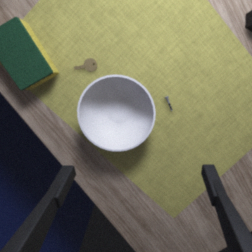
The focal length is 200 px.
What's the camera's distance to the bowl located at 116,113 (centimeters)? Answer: Roughly 37.1 centimeters from the viewpoint.
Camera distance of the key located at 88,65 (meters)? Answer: It's roughly 0.357 meters from the lens.
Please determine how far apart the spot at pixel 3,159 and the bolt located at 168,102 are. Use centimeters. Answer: That's roughly 71.2 centimeters.
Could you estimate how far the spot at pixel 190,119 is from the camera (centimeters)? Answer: Looks like 37.1 centimeters.
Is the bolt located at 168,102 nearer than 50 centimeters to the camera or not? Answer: Yep
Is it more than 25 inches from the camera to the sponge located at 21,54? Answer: Nope
